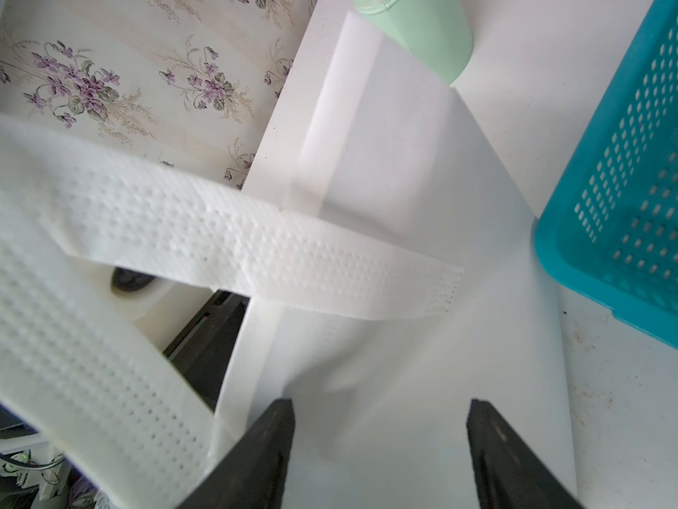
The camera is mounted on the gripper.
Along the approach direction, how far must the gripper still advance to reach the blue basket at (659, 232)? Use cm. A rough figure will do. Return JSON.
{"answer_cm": 17}
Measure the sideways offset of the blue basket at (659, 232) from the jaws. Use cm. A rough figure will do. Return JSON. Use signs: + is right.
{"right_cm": 25}
